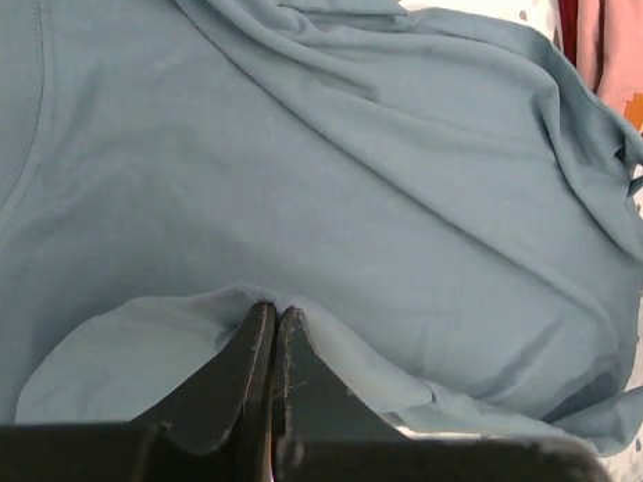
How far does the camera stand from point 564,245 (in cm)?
52.7

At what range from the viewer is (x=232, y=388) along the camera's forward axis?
8.8 cm

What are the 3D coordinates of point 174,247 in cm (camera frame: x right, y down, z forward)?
(-8.3, 0.4, 30.5)

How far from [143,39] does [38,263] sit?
5.02 inches

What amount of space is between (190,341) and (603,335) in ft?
1.571

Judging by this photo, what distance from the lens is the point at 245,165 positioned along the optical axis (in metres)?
0.323

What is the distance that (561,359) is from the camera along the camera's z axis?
0.545 m

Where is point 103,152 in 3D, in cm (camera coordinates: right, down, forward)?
(-11.3, -4.6, 27.5)

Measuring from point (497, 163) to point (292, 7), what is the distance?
8.88 inches

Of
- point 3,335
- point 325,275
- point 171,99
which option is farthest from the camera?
point 325,275

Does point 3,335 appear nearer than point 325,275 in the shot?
Yes

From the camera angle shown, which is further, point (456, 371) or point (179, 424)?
point (456, 371)

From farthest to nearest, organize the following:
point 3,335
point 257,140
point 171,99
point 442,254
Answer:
point 442,254
point 257,140
point 171,99
point 3,335

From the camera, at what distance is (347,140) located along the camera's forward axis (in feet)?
1.180

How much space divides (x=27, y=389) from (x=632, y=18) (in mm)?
532

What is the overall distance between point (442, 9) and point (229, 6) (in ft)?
0.611

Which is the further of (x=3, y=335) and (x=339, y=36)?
(x=339, y=36)

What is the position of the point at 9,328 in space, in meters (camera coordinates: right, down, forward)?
(-0.153, 0.043, 0.261)

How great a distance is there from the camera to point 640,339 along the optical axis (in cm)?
64.0

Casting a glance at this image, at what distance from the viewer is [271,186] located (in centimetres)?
33.5

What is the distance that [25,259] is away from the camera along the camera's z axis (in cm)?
26.1

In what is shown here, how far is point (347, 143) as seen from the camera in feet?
1.182

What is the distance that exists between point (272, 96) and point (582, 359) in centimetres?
43.9
